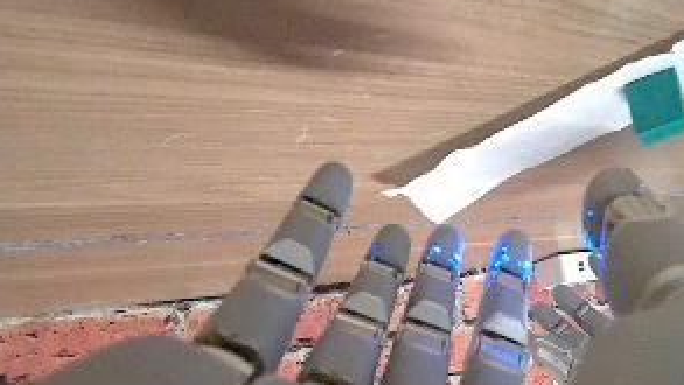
From pixel (405, 45), how far is pixel (563, 178) (mm)?
It's about 254 millimetres.
Pixel (563, 178) is it farther from camera than pixel (405, 45)?
Yes.
Camera-to-pixel (442, 201) range (mm)?
Roughly 387 millimetres.
what is distance between pixel (264, 148) and pixel (162, 246)
Report lengths in mm.
182 millimetres or so.
Pixel (162, 246) — depth (mm)?
Somewhere near 434 millimetres.
Depth estimate for pixel (5, 54), please. Report lengths in mm.
202 millimetres, roughly.
If you stretched a string from pixel (159, 290) straight to pixel (442, 201), how long would it be (mm)?
They're about 332 millimetres apart.
